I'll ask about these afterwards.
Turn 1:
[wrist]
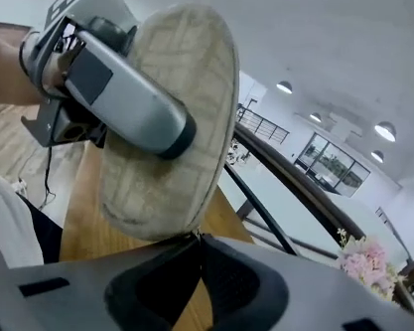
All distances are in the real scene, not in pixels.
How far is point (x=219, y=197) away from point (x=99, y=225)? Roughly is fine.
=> 478mm
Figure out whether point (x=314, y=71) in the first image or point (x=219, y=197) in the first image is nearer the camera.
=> Point (x=219, y=197) in the first image
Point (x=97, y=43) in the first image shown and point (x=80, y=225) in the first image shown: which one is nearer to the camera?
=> Point (x=97, y=43) in the first image shown
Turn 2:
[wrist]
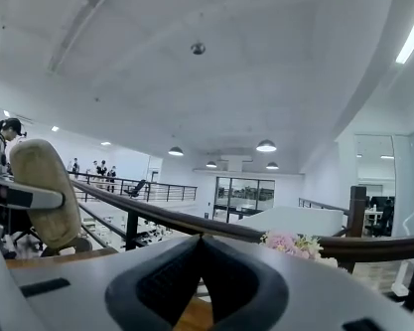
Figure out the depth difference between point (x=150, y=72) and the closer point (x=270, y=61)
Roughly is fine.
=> 534mm
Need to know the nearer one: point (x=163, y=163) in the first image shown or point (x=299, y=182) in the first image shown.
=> Point (x=163, y=163) in the first image shown
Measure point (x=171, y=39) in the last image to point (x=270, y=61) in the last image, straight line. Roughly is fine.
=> 1816mm
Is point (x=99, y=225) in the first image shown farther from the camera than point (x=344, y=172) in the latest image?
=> No
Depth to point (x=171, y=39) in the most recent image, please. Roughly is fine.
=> 2064mm
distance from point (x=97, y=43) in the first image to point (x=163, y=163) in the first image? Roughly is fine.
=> 87mm
